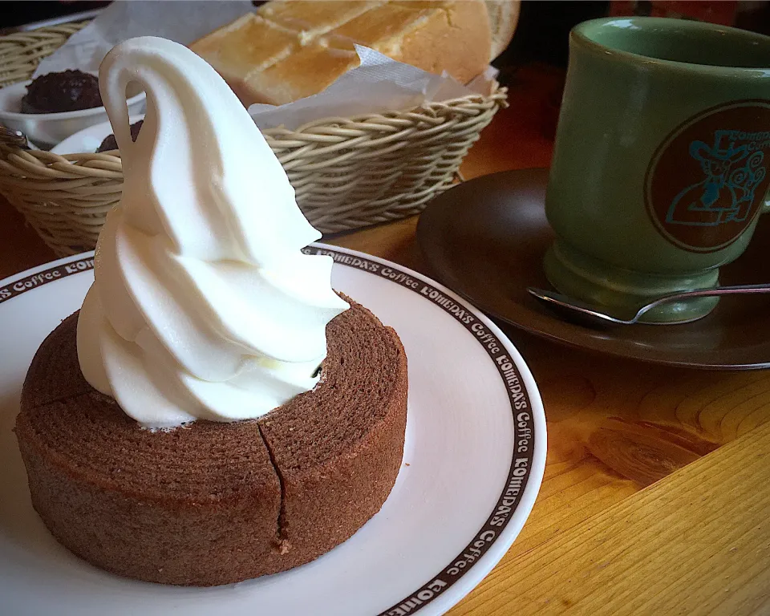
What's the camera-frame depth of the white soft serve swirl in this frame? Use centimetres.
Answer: Around 28.8 cm
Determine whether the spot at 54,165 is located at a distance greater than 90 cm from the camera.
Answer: Nope
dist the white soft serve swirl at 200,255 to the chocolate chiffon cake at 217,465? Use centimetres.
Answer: Around 6.2 cm
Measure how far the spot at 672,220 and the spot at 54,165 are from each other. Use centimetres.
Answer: Around 22.9 cm
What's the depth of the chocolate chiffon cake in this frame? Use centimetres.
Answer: Around 28.0 cm
